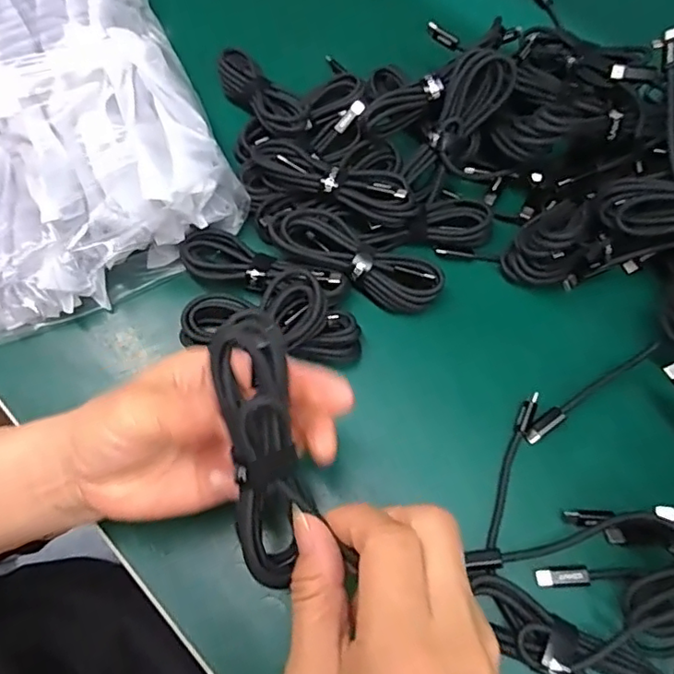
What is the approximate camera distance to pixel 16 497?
28.1 cm

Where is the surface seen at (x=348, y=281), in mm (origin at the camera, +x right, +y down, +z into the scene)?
(7, -37, 365)

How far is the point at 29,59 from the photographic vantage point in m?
0.359

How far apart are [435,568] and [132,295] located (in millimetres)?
274

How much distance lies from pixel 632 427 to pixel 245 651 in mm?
249

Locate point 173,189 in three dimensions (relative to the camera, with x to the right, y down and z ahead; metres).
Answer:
(-0.097, -0.088, 0.326)

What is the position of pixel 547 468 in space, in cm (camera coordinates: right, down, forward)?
(12.0, 7.5, 33.8)

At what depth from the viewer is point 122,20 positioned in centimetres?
38.5

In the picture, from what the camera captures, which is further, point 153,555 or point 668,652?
point 153,555

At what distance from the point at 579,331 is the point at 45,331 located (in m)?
0.352

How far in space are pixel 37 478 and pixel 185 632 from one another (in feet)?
0.382

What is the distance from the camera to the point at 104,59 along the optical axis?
36.0cm

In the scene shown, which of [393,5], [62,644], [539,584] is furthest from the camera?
[393,5]

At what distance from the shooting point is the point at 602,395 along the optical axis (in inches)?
13.64

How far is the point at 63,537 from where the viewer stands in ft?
1.625

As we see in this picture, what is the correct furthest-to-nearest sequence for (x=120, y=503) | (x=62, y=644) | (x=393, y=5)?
(x=393, y=5) > (x=62, y=644) > (x=120, y=503)

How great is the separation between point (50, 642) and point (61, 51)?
0.374 metres

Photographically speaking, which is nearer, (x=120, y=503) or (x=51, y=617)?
(x=120, y=503)

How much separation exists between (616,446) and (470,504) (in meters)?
0.090

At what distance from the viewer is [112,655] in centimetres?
35.2

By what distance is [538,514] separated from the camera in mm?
329

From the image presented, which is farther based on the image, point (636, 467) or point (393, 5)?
point (393, 5)

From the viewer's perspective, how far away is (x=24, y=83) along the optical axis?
35.5 cm
